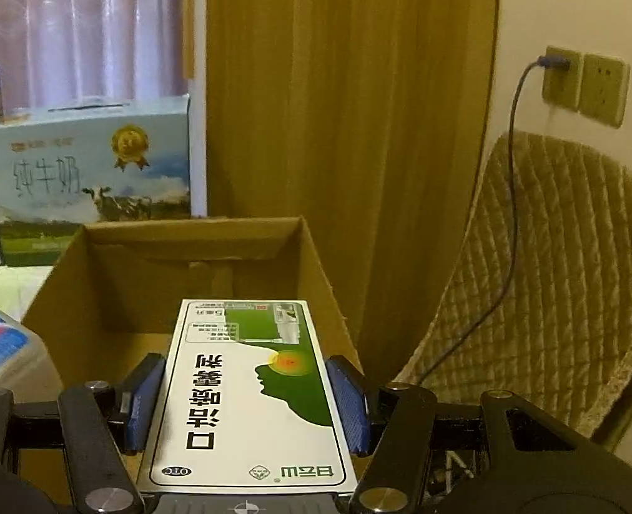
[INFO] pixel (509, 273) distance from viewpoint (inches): 26.5
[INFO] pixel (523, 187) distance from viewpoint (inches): 25.8
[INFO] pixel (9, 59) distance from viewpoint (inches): 46.0
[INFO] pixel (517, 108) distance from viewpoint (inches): 28.2
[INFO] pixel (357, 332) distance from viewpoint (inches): 37.6
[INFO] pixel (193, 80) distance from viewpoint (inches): 36.7
